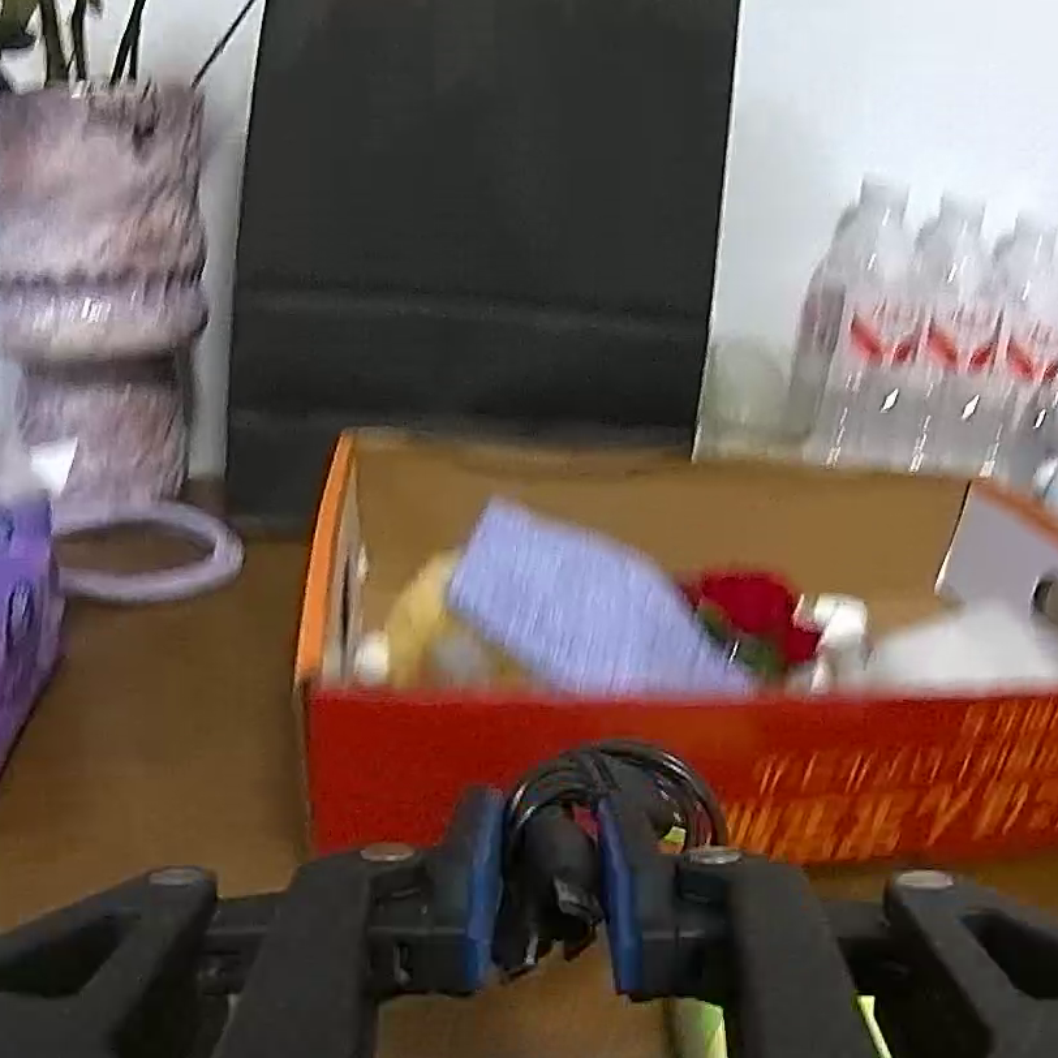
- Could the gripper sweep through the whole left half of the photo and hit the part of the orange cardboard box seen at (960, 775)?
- no
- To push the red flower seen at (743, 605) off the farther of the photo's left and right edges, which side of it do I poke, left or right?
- right
